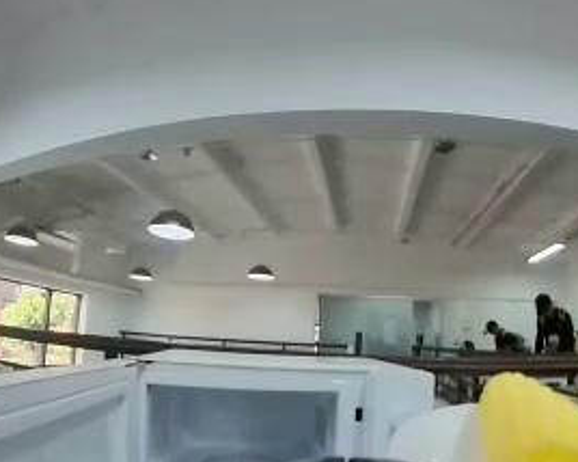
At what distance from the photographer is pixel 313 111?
158.7 centimetres

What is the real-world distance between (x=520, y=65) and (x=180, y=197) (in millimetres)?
3931

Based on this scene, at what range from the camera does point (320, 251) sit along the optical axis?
14.471 feet

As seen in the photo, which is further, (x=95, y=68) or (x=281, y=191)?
(x=281, y=191)

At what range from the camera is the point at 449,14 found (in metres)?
1.540

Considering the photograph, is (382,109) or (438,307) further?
(438,307)

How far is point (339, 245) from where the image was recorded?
4.394 m

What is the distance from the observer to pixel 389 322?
13.250 feet

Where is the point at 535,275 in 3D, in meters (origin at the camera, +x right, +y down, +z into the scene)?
(3.484, 0.504, 3.807)

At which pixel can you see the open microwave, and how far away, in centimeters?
(259,419), 63.1 centimeters

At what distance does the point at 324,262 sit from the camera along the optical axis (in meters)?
4.369

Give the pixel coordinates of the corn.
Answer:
(546,437)

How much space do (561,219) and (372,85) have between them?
161.27 inches

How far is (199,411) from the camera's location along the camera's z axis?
2.055 feet

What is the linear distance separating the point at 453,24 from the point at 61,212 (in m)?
5.400

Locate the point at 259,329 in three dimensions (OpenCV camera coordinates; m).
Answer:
(-0.414, 1.314, 4.267)

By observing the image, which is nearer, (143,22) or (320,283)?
(143,22)

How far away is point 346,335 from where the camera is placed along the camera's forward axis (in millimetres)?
4105

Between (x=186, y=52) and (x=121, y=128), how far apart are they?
57.1 cm
